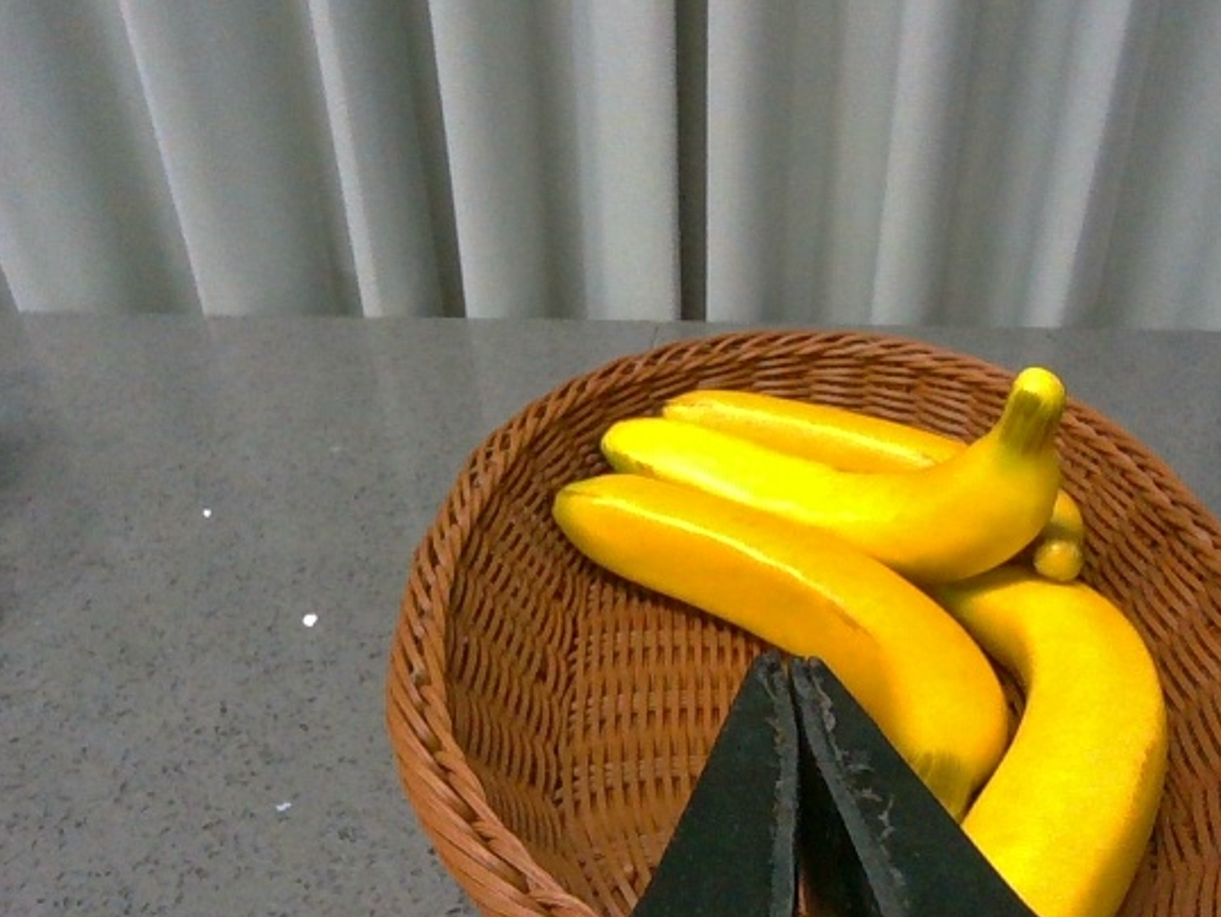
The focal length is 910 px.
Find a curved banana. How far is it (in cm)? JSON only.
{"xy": [1060, 815], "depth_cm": 21.9}
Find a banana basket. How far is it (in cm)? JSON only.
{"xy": [557, 695], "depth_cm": 30.4}
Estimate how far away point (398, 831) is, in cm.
27.1
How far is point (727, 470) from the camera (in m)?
0.363
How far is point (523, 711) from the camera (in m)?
0.281
